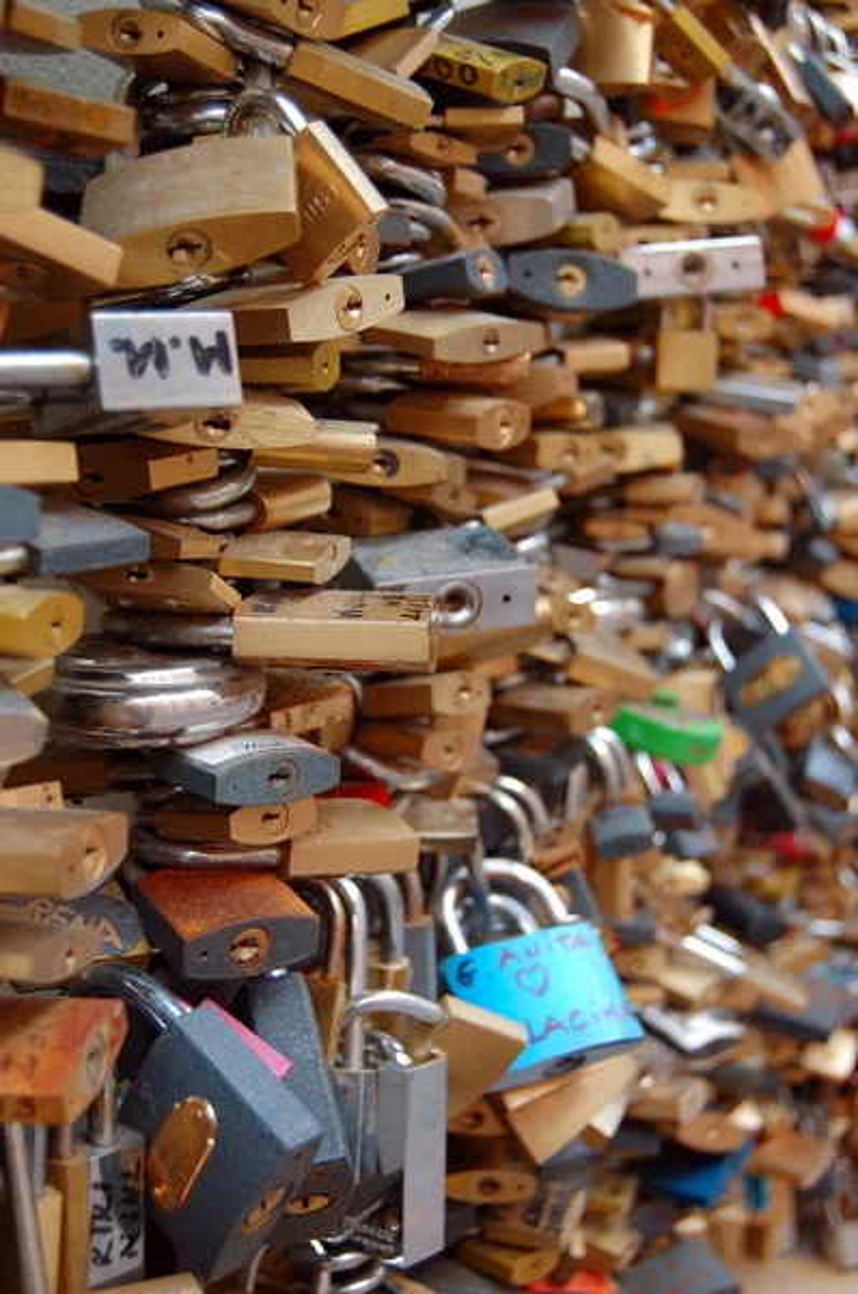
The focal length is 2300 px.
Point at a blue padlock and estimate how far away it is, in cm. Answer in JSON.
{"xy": [540, 980], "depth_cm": 67.4}
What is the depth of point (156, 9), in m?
0.57
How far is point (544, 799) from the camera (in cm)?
77.0
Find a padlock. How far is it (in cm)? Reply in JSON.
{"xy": [358, 1072], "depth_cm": 61.4}
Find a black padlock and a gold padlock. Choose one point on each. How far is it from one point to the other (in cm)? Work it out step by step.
Black padlock: pixel (208, 1126), depth ≈ 54.5 cm
Gold padlock: pixel (197, 208), depth ≈ 54.6 cm
Gap in the image plane ≈ 21.8 cm
Depth gap = 54.6 - 54.5 = 0.1 cm
Distance = √(gap in the image plane² + depth gap²) = √(21.8² + 0.1²) = 21.8 cm
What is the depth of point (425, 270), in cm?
66.6
